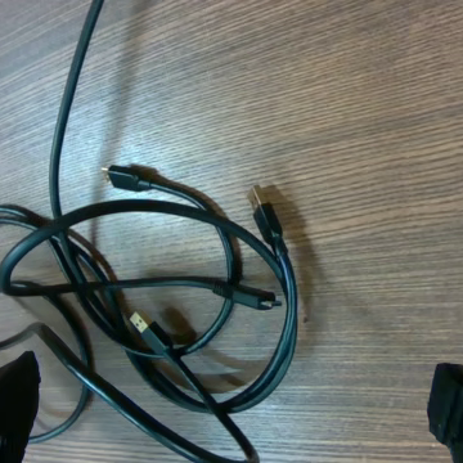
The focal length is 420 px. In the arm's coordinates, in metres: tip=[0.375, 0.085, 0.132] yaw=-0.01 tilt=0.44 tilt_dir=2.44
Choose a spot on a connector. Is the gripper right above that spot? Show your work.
Connector: at (125, 178)
Where the gripper would land: (329, 257)
Error right in the image ≈ -0.124 m
Error up in the image ≈ 0.041 m
Image right, in the arm's axes = (cos(yaw), sin(yaw)) = (cos(-0.01), sin(-0.01)) = (1.000, -0.010)
Image up, in the arm's axes = (-sin(yaw), cos(yaw)) = (0.010, 1.000)
Move = error right × image right + error up × image up = -0.124 × (1.000, -0.010) + 0.041 × (0.010, 1.000) = (-0.124, 0.042) m
Goal = tip + move = (0.375, 0.085) + (-0.124, 0.042) = (0.251, 0.127) m
Length of the move = √((-0.124)² + 0.042²) = 0.131 m
Lined up (within 0.02 m)? 0.131 ≥ 0.02, so no
